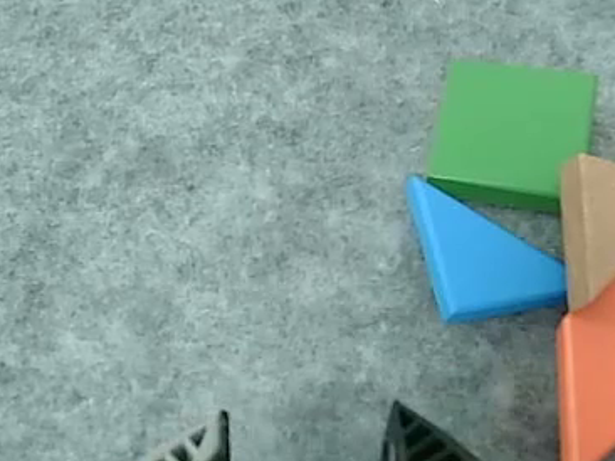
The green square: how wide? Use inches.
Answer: 1.3 in
